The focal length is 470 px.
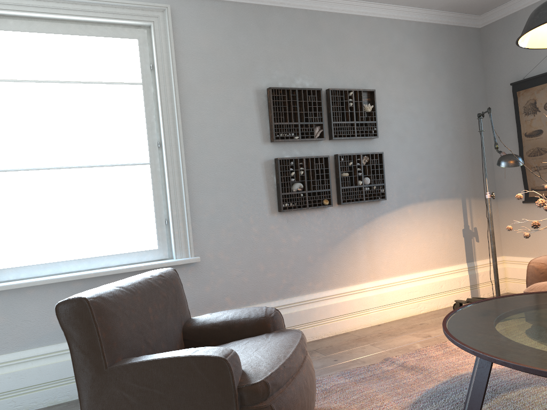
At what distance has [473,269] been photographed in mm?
4519

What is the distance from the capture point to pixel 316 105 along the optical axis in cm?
379

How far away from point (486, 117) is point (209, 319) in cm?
363

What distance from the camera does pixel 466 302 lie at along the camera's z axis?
387 centimetres

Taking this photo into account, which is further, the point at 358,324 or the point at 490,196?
the point at 358,324

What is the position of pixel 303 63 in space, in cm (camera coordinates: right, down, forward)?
(24, -112, 383)

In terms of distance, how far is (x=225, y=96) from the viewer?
3526 millimetres

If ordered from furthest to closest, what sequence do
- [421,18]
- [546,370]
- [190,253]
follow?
[421,18], [190,253], [546,370]

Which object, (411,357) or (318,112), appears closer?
(411,357)

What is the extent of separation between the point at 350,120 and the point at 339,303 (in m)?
1.52

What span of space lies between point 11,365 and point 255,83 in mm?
2504

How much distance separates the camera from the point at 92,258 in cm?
310

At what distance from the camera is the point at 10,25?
9.71 ft

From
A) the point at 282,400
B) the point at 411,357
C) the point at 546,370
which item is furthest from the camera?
the point at 411,357

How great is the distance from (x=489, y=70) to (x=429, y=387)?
11.2 feet

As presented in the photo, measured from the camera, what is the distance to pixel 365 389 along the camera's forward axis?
257cm

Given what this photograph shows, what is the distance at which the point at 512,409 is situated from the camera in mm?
2237

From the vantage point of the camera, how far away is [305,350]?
7.22 feet

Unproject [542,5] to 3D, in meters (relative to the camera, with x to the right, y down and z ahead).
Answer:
(1.04, -0.76, 1.83)

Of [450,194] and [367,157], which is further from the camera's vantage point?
[450,194]

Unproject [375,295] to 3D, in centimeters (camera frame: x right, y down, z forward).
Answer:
(85, 79, 398)

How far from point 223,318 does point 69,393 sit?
1.25 m

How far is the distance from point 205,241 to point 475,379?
6.55 feet
